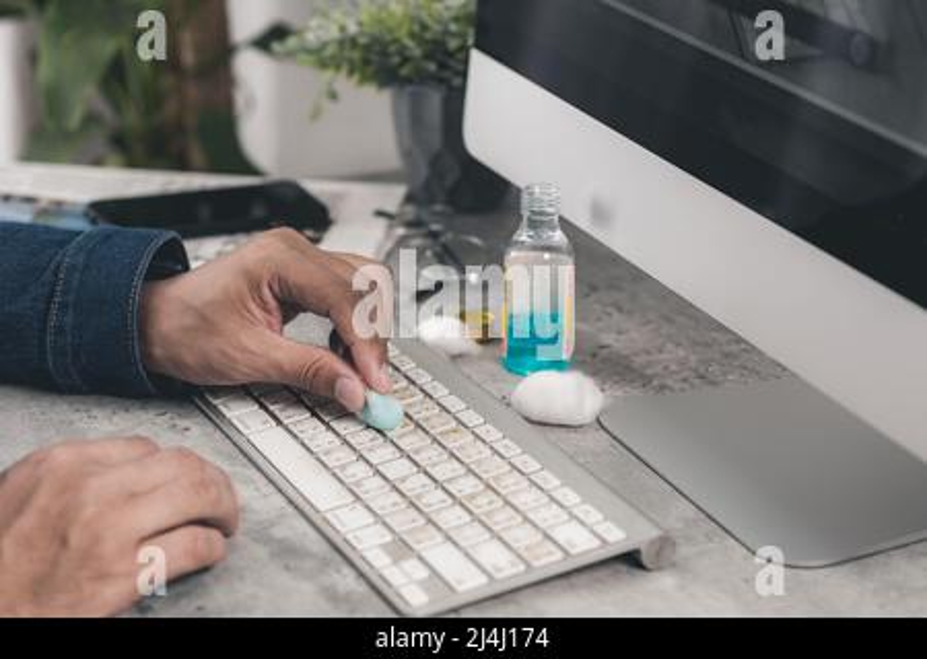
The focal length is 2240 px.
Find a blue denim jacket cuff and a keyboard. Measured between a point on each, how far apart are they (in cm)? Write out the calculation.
Blue denim jacket cuff: at (108, 309), depth ≈ 120.7 cm
Keyboard: at (433, 489), depth ≈ 108.3 cm
Gap in the image plane ≈ 19.8 cm
Depth gap = 120.7 − 108.3 = 12.4 cm
Total distance = √(gap in the image plane² + depth gap²) = √(19.8² + 12.4²) = 23.4 cm
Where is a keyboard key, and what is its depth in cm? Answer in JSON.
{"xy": [301, 470], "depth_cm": 111.0}
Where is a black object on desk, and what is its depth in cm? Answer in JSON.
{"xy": [219, 211], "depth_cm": 149.6}
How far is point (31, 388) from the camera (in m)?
1.229
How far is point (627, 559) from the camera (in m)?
1.058
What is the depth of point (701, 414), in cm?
120.2
